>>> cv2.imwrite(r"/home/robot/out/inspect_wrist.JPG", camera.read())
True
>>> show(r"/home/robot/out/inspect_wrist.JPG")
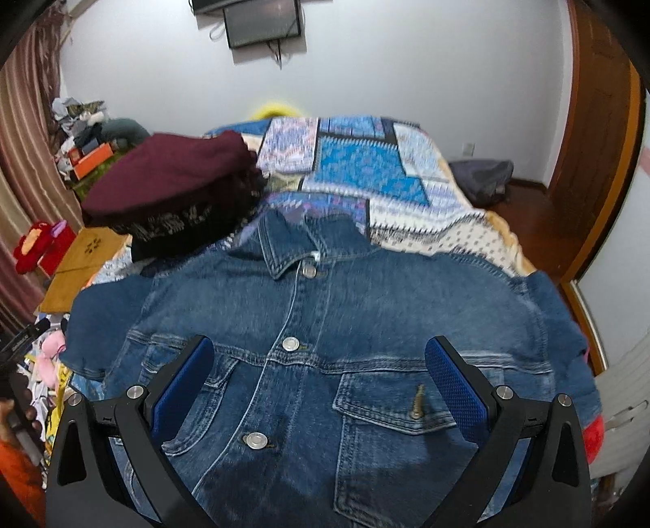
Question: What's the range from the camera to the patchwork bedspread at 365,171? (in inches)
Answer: 22.5in

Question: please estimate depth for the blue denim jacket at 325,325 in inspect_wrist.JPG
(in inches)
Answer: 9.9in

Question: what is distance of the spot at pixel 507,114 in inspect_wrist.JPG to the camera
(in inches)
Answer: 42.3in

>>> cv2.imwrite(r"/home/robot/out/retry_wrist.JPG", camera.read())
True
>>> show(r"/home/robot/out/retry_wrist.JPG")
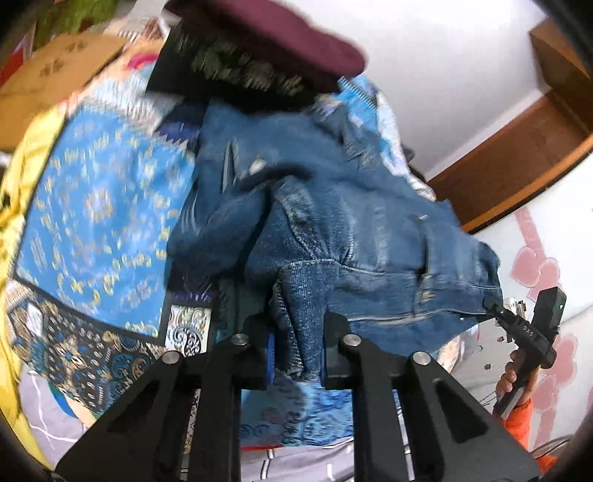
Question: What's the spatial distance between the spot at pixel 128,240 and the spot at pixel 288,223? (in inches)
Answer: 6.6in

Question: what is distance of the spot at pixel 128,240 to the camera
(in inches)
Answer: 6.9in

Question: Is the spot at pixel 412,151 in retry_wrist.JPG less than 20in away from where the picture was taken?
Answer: no

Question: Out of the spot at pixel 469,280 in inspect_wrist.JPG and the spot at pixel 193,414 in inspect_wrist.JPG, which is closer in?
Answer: the spot at pixel 193,414 in inspect_wrist.JPG

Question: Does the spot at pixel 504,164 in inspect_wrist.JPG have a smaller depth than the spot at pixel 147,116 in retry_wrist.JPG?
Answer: no

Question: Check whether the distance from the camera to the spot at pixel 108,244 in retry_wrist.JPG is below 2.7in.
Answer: no

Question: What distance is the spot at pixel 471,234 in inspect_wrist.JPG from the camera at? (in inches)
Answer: 12.8in

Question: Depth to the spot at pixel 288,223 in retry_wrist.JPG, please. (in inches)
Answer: 4.5in

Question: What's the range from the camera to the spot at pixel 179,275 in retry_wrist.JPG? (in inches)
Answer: 7.5in

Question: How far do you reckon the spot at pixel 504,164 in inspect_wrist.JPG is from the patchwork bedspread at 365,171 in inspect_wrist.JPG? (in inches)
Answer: 49.6in

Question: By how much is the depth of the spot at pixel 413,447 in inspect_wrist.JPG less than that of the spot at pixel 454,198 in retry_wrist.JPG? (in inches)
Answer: 64.3in

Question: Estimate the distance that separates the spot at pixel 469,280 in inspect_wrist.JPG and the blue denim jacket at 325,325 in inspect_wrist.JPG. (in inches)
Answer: 6.6in

